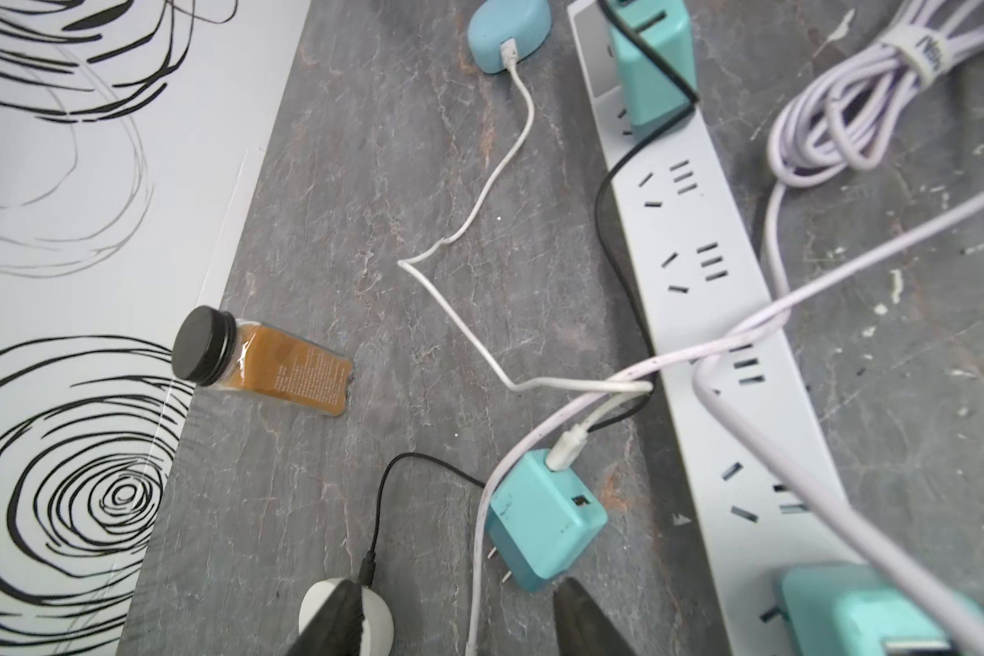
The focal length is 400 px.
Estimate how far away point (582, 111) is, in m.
0.255
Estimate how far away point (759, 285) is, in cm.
15.4
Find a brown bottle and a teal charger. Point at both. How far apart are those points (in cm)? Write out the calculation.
Brown bottle: pixel (230, 353), depth ≈ 22.6 cm
Teal charger: pixel (545, 514), depth ≈ 17.4 cm
Difference in the image plane ≈ 18.0 cm
Depth difference = 22.6 - 17.4 = 5.2 cm
Total distance = sqrt(difference in the image plane^2 + depth difference^2) = sqrt(18.0^2 + 5.2^2) = 18.7 cm
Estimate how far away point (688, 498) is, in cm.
17.4
